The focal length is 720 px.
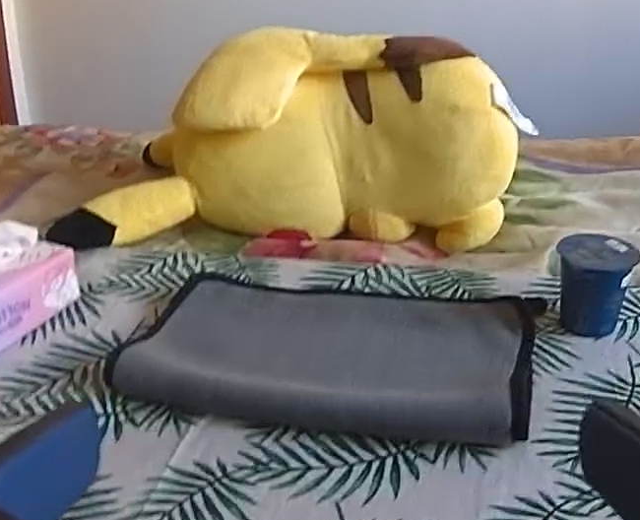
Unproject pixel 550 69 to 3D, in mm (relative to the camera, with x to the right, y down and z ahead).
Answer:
(552, -455, 1648)

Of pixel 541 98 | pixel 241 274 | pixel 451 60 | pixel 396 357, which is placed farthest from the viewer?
pixel 541 98

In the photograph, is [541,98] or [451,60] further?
[541,98]

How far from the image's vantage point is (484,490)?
40.9 centimetres

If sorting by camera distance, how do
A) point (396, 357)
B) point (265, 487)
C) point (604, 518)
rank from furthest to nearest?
point (396, 357)
point (265, 487)
point (604, 518)

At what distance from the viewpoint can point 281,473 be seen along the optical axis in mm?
434

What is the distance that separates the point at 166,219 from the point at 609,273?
1.508ft

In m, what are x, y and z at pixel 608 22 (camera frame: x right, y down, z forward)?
(0.679, -0.557, 1.560)

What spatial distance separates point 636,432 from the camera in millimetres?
104

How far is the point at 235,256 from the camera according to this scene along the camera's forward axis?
29.97 inches

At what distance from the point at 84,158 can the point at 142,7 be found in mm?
971

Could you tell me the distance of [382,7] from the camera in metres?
1.690

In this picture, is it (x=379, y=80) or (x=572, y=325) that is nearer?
(x=572, y=325)

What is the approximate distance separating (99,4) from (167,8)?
0.697 ft

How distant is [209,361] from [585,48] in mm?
1413

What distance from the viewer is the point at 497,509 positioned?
0.395m

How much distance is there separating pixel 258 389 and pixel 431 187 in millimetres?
346

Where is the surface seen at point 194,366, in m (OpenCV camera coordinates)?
(-0.089, 0.076, 0.508)

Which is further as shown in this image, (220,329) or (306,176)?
(306,176)

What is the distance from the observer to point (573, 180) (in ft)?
2.969

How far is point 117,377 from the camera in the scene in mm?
496

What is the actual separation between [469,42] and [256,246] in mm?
1119

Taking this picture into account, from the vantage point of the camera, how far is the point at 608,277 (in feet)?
1.732
